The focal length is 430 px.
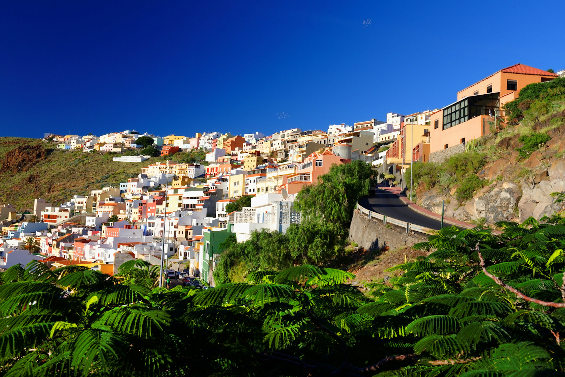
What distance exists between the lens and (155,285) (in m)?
8.05

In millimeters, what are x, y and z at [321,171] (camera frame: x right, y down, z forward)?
(4164, -1775, 45969)

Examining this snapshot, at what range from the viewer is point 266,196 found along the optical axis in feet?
134

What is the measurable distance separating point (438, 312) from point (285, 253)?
24.7 metres

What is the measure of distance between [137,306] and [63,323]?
0.66 meters

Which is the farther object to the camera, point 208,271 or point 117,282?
point 208,271

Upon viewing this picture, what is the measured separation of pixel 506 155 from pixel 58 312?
30.8 metres

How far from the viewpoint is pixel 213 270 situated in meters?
36.6

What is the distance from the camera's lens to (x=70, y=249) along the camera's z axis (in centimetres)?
6494

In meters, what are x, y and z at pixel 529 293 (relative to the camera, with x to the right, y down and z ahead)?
(2.96, 1.26, 5.20)

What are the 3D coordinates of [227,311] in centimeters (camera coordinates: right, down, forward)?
(-60, 134, 474)

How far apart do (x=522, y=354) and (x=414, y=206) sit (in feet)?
104

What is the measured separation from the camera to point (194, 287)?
7.04 meters

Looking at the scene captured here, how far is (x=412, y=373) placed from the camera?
4059mm

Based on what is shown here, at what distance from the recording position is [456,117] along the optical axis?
40.7 m

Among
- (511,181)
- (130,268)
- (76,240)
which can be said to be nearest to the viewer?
(130,268)

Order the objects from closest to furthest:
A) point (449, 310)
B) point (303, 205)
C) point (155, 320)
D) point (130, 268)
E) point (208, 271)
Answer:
point (155, 320) → point (449, 310) → point (130, 268) → point (303, 205) → point (208, 271)

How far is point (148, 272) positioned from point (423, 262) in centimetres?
488

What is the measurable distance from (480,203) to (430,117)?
1022 inches

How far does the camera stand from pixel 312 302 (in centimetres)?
474

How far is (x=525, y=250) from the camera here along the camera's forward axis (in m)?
7.09

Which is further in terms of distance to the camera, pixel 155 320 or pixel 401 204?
pixel 401 204
